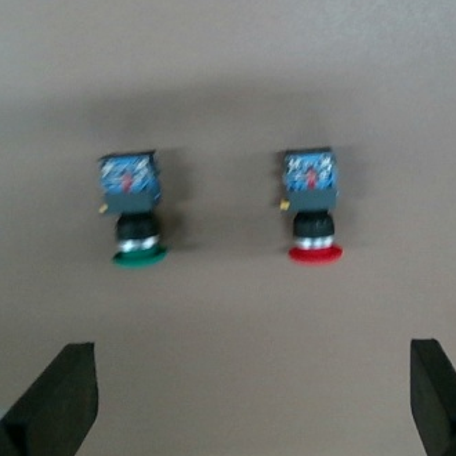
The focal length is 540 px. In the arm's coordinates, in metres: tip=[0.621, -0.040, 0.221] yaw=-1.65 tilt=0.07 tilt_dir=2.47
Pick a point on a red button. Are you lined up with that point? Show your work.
Red button: pixel (314, 207)
Going straight down, the gripper lands at: (283, 183)
Gap right in the image ≈ 0.022 m
Gap up in the image ≈ -0.011 m
Image right, in the arm's axes = (cos(yaw), sin(yaw)) = (cos(-1.65), sin(-1.65)) = (-0.079, -0.997)
Image up, in the arm's axes = (-sin(yaw), cos(yaw)) = (0.997, -0.079)
Move = gap right × image right + gap up × image up = 0.022 × (-0.079, -0.997) + (-0.011) × (0.997, -0.079) = (-0.013, -0.021) m
Target = tip + move = (0.621, -0.040) + (-0.013, -0.021) = (0.608, -0.061) m
Distance to move = √((-0.013)² + (-0.021)²) = 0.025 m
Lined up (within 0.02 m)? 0.025 ≥ 0.02, so no
